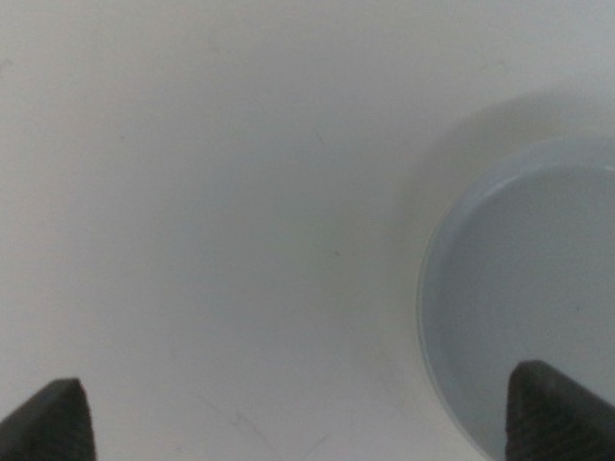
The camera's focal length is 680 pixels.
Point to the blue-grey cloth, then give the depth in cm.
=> The camera can't see the blue-grey cloth from here.
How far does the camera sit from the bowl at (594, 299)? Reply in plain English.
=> 36.4 centimeters or so.
